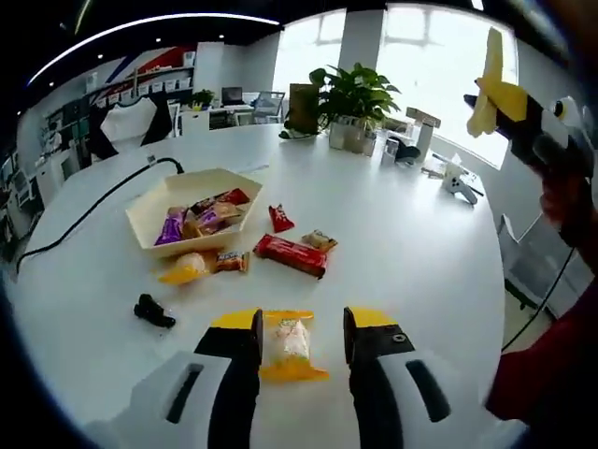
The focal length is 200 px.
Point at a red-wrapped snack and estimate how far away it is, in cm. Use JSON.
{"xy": [302, 257], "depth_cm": 20.9}
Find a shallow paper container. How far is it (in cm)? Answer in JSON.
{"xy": [183, 189], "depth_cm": 30.3}
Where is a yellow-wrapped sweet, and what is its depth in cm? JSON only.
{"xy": [287, 364], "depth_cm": 10.6}
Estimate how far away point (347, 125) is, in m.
0.637
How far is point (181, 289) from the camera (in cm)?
16.4
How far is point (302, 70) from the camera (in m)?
2.673
